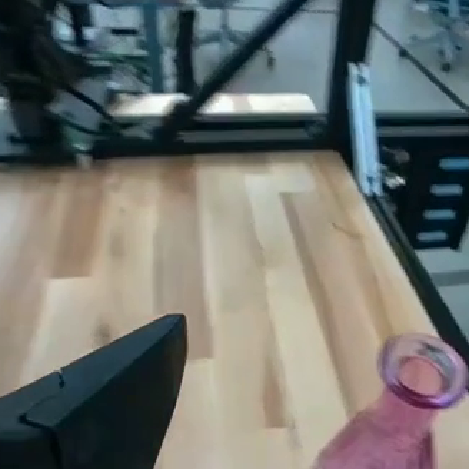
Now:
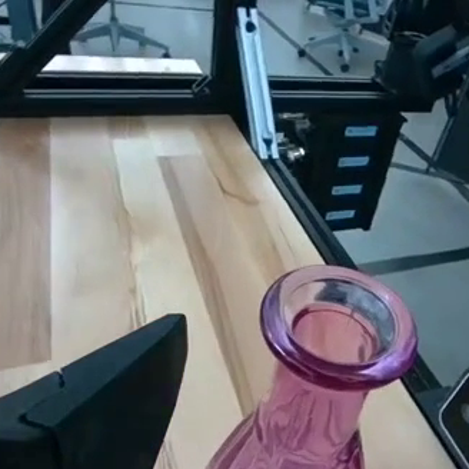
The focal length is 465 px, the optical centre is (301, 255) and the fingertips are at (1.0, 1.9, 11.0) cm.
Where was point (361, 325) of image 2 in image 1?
[438, 371]
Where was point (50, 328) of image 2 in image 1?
[211, 334]
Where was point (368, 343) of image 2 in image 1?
[439, 383]
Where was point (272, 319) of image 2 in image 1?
[387, 362]
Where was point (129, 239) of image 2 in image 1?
[262, 266]
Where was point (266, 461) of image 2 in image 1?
[371, 445]
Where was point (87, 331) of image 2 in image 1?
[237, 339]
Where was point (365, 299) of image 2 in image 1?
[442, 358]
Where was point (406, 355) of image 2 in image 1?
[456, 393]
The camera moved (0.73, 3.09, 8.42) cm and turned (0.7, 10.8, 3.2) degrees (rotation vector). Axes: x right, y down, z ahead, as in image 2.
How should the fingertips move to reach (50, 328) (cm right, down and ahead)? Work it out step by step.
In image 1: (211, 334)
Lens distortion: small
Without the rotation = (211, 334) rotated by (-0.7, -10.8, -3.2) degrees = (120, 352)
Disparity in x = 120 - 50 = 70 px
Pixels from centre = 120 - 301 = -181 px
Depth = (focal length * move right - pixels from centre * move ahead) / disparity = (465 * 0.73 - (-181) * 8.42) / 70 = (339.45 - (-1524.02)) / 70 = 1863.47 / 70 = 26.6 cm
Right of the camera = (x - centre x) * depth / focal length = (50 - 301) * 26.6 / 465 = -14.4 cm
Down from the camera = (y - centre y) * depth / focal length = (328 - 255) * 26.6 / 465 = 4.2 cm
Offset = (right, down, depth) - fingertips = (-14.4, 4.2, 26.6) - (1.0, 1.9, 11.0) = (-15.4, 2.3, 15.6) cm
Between the fingers? no
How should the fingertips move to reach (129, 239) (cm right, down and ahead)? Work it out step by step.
In image 1: (262, 266)
Lens distortion: small
Without the rotation = (262, 266) rotated by (-0.7, -10.8, -3.2) degrees = (172, 277)
Disparity in x = 172 - 129 = 43 px
Pixels from centre = 172 - 301 = -129 px
Depth = (focal length * move right - pixels from centre * move ahead) / disparity = (465 * 0.73 - (-129) * 8.42) / 43 = (339.45 - (-1086.18)) / 43 = 1425.63 / 43 = 33.2 cm
Right of the camera = (x - centre x) * depth / focal length = (129 - 301) * 33.2 / 465 = -12.3 cm
Down from the camera = (y - centre y) * depth / focal length = (239 - 255) * 33.2 / 465 = -1.1 cm
Offset = (right, down, depth) - fingertips = (-12.3, -1.1, 33.2) - (1.0, 1.9, 11.0) = (-13.3, -3.0, 22.2) cm
Between the fingers? no
